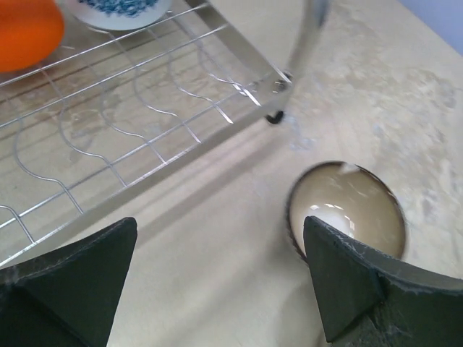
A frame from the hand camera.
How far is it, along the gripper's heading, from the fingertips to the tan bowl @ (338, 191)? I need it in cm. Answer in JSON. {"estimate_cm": 10.0}
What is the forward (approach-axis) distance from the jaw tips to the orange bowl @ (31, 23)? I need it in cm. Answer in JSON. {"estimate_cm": 18.7}
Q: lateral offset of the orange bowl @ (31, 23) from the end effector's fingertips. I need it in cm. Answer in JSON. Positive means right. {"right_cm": -17.2}
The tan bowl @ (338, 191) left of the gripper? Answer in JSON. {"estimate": false}
